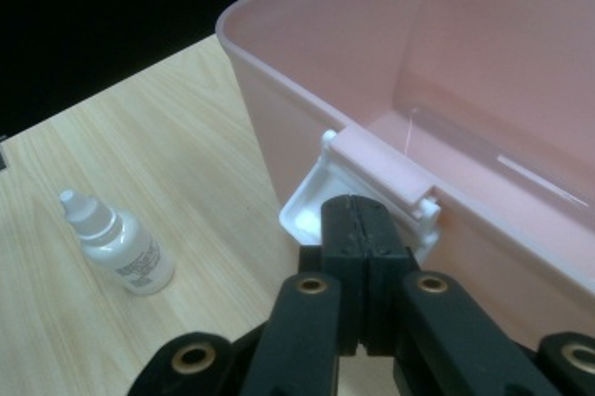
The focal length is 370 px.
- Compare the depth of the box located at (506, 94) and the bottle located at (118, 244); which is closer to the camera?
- the bottle
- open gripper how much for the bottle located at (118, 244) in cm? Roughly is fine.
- 3 cm
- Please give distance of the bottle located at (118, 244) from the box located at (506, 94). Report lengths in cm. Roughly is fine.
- 26 cm
